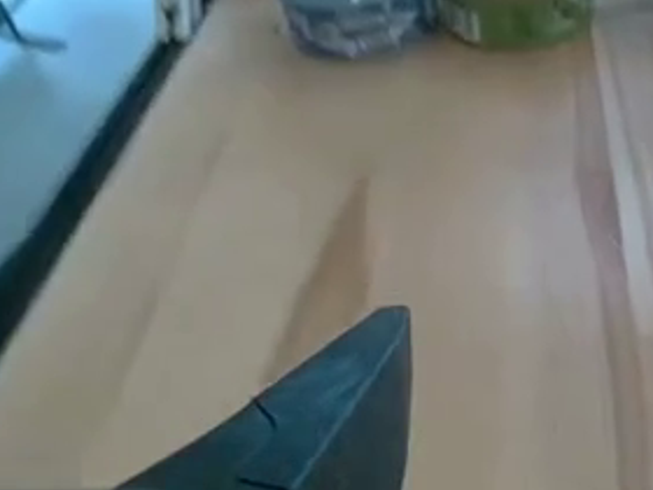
Please tell me whether the spot at (528,85) or the spot at (12,66) is farther from the camera. Tell me briefly.
Answer:
The farther one is the spot at (12,66).
Of the spot at (579,199) and the spot at (33,87), which sits deeper in the scene? Tell me briefly.
Answer:
That's the spot at (33,87).
Is the spot at (577,136) or the spot at (651,397) the nearer one? Tell me briefly.
Answer:
That's the spot at (651,397).
For the log: distance between the spot at (33,87) and the spot at (577,136) (inches)? Tell me briefly.
Answer:
Straight line: 83.9 inches.
Tell me the distance from the viewpoint to the spot at (92,346). (Unit: inches) Tell me briefly.
Answer:
It's roughly 11.7 inches from the lens.
Tell me how far it is between the spot at (12,66) and the spot at (92,346). (Unit: inches) Tell me briefly.
Answer:
88.8 inches or so.
